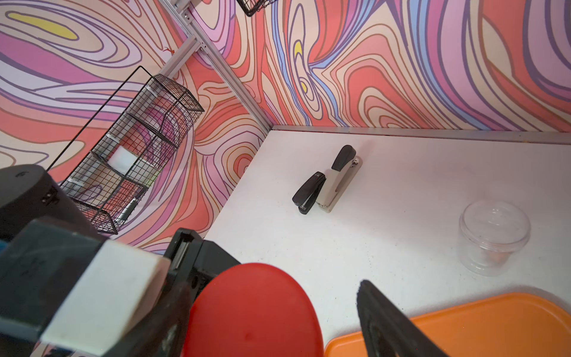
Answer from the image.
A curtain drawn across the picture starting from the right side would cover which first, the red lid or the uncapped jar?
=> The uncapped jar.
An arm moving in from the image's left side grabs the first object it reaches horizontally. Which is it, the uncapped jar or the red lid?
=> The red lid.
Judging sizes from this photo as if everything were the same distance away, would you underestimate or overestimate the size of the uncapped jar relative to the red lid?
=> Underestimate.
